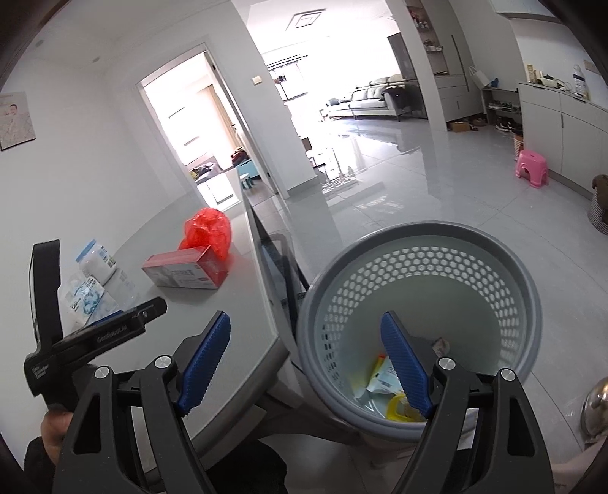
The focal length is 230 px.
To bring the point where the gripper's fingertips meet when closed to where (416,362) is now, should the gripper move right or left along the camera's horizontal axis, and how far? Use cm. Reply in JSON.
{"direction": "right", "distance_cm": 4.1}

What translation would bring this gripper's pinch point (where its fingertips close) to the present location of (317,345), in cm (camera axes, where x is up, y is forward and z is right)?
(-5.5, 10.8, 1.2)

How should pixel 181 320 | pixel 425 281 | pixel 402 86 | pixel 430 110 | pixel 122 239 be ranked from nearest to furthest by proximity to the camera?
pixel 181 320
pixel 425 281
pixel 122 239
pixel 430 110
pixel 402 86

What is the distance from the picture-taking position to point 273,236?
1.097 m

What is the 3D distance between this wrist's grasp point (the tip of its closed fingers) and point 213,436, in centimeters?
16.2

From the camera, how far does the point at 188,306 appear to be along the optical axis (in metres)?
0.313

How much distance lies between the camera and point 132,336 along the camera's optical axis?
0.139m

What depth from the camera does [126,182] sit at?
5.008ft

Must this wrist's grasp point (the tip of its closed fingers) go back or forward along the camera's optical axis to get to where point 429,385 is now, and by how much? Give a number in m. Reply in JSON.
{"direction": "back", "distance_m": 0.065}

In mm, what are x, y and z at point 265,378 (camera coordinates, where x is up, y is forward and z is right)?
(-113, 199, -38)

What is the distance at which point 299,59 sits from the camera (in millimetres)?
4758

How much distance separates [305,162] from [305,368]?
8.032 ft

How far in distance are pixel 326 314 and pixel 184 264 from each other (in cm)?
20.8

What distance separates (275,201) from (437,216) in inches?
68.79

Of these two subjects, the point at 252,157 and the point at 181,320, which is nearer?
the point at 181,320

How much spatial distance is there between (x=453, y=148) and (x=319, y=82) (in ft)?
16.563

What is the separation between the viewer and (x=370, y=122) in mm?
4155

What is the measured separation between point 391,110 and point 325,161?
6.465ft

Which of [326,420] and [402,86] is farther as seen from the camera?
[402,86]

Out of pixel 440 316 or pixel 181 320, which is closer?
pixel 181 320

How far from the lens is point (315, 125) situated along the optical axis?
5.334 metres

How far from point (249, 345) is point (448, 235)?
278 mm

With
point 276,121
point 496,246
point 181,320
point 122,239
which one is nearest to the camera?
point 496,246

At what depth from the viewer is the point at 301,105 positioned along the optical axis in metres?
5.559

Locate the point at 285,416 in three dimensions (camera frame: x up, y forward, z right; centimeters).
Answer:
(-20.7, 25.7, -2.6)

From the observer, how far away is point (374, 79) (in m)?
3.901

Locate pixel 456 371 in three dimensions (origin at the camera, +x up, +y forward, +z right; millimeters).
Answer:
(-41, 65, 55)
